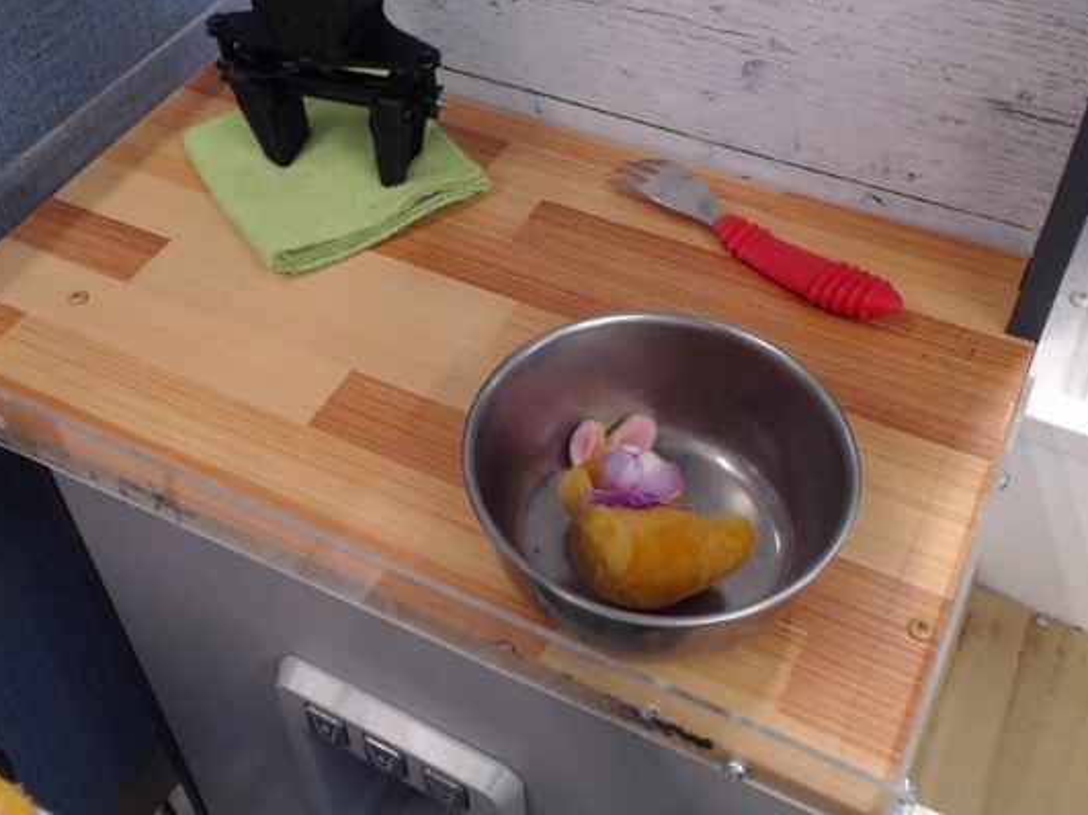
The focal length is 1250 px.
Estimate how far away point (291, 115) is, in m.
0.555
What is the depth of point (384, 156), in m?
0.525
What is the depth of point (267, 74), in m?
0.527
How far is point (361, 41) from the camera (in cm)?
50.7
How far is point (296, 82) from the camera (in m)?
0.525
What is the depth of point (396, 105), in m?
0.502
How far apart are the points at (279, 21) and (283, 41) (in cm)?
1.0
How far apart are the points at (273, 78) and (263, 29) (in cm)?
2.1
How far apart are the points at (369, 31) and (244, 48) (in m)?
0.058
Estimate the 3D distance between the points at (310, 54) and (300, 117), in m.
0.064
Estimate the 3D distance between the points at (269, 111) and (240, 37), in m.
0.035
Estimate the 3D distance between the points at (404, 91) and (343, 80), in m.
0.031
